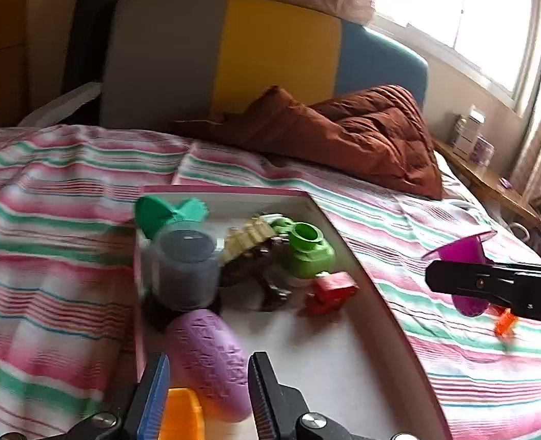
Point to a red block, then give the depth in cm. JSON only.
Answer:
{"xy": [330, 291], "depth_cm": 23.2}

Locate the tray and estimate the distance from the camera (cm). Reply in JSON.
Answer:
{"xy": [374, 297], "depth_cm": 24.9}

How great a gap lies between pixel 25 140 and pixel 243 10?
78.9cm

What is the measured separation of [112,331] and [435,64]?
1.603 metres

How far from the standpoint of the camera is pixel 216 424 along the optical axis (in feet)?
0.498

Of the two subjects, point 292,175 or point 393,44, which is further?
point 393,44

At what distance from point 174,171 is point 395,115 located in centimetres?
53.3

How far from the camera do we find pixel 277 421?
0.072m

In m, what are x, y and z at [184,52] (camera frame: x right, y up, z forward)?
(-0.240, 0.545, 0.883)

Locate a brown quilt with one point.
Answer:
(359, 134)

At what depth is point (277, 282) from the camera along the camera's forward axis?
0.816ft

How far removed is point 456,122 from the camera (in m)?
1.356

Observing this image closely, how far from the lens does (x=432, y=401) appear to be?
17.2cm

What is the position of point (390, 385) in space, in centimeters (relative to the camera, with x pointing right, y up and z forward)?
(9.8, -11.9, 20.5)

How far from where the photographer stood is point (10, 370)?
13.1 centimetres

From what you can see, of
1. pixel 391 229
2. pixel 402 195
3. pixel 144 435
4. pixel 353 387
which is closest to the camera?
pixel 144 435

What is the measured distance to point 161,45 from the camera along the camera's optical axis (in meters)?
0.865

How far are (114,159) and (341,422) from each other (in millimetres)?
409

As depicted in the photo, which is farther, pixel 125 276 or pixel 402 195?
pixel 402 195

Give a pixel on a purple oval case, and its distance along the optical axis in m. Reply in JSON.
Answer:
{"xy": [209, 362], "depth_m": 0.158}

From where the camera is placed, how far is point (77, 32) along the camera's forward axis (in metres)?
0.840

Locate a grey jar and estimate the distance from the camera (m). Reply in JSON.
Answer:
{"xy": [184, 269], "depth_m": 0.174}
